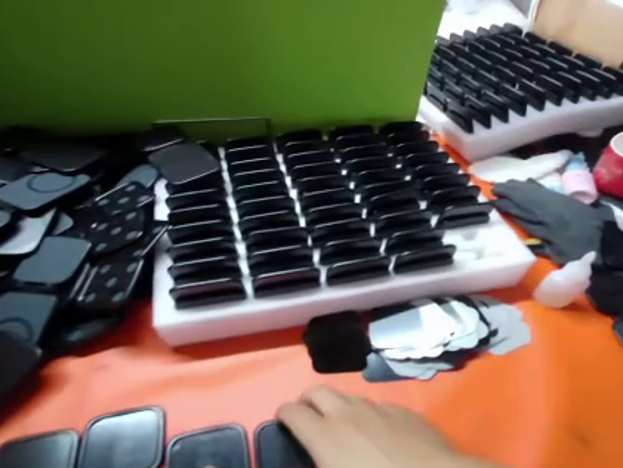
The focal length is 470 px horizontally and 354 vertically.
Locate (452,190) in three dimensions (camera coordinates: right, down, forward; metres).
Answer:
(0.153, -0.064, 0.491)

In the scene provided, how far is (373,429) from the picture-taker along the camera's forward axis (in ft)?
1.08

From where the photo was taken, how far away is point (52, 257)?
17.85 inches

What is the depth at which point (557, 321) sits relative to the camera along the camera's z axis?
46.9 centimetres

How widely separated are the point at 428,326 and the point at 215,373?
19.2cm

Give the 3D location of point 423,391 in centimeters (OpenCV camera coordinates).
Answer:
(9.4, 16.7, 42.2)

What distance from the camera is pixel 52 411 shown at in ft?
1.37

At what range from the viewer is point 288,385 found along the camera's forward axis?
431 mm

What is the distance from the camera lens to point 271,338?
17.83 inches

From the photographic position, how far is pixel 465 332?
0.44m

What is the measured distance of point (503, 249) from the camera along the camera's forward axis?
0.48 metres

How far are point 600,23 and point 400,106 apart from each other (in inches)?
16.05

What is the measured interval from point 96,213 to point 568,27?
822 millimetres

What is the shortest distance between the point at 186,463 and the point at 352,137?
1.414 feet

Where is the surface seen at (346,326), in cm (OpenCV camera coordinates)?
(3.3, 10.6, 45.3)

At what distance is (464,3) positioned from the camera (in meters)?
0.77
